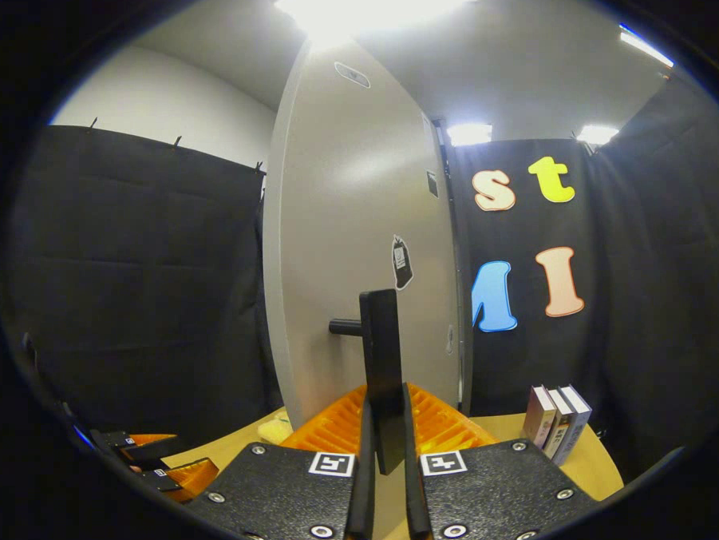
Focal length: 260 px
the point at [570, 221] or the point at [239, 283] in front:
point at [570, 221]
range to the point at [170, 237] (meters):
0.795
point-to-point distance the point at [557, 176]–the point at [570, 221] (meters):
0.259
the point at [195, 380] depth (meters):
0.797
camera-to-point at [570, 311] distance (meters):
0.687
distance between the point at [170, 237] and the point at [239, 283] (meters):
0.386
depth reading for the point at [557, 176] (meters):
0.795
